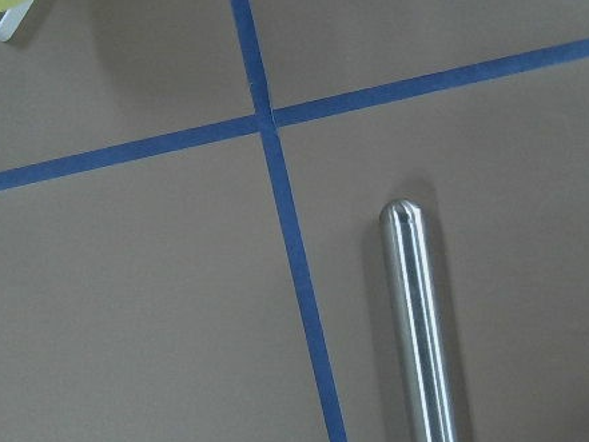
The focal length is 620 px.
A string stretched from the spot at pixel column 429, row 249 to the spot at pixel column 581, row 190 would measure nine centimetres.
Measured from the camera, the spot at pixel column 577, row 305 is thirty-four centimetres away.
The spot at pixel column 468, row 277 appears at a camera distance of thirty-four centimetres.
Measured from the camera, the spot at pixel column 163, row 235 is thirty-four centimetres away.
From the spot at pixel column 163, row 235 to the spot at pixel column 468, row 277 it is seventeen centimetres.
